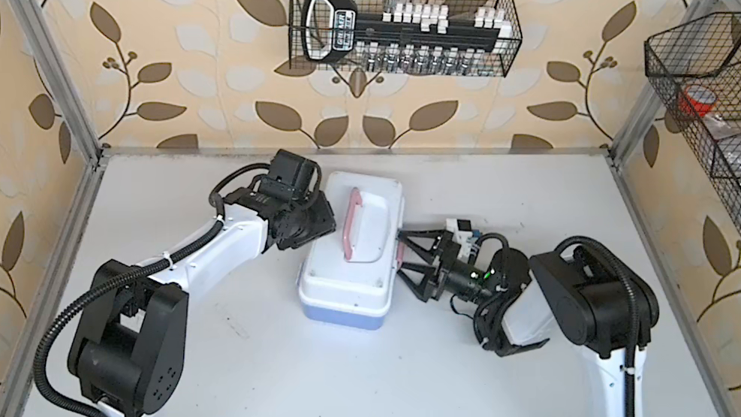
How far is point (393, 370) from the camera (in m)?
0.931
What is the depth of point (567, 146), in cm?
126.3
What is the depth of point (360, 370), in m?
0.920
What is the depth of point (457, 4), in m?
0.968
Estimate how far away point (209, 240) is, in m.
0.604
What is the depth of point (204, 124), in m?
1.211
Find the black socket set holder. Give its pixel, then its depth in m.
(400, 37), 0.851 m
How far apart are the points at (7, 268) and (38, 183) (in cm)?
18.5
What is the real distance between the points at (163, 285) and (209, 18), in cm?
65.0
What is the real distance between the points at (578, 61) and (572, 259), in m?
0.549
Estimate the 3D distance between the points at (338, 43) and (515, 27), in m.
0.272
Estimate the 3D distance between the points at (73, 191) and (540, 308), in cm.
98.6
